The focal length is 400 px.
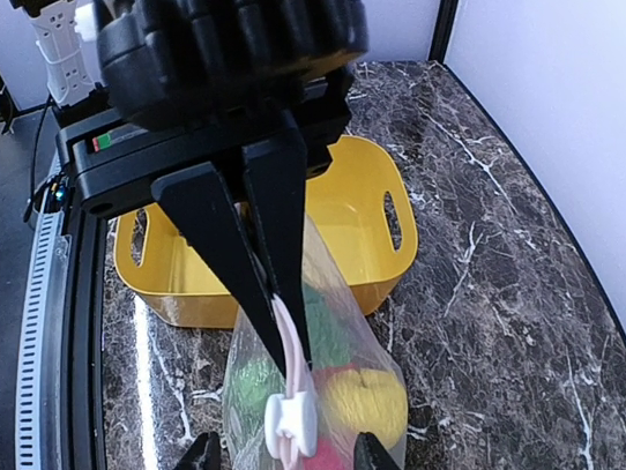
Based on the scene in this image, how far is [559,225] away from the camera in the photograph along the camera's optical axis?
0.569m

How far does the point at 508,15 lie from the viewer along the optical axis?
24.35 inches

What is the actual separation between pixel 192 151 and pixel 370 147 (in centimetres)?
39.3

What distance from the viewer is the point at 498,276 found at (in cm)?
50.8

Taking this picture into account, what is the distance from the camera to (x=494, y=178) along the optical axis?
0.621 m

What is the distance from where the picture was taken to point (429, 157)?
638 millimetres

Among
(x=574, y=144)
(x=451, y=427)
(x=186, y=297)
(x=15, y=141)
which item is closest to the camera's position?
(x=186, y=297)

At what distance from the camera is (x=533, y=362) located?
0.436 m

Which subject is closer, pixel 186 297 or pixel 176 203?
pixel 176 203

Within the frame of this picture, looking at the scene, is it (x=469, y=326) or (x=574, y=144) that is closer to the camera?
(x=469, y=326)

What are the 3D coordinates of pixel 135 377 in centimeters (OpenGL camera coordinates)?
(-20.3, -16.3, -40.4)

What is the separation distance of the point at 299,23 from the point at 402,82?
80.9 cm

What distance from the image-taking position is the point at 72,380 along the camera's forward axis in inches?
15.46

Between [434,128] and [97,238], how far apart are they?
23.44 inches

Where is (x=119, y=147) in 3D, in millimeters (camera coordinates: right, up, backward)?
(-56, 26, -104)

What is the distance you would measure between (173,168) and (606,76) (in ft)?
2.061

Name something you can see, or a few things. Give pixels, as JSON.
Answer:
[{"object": "yellow lemon", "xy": [372, 401]}, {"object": "white slider", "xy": [291, 416]}]

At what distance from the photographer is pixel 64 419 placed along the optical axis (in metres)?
0.361
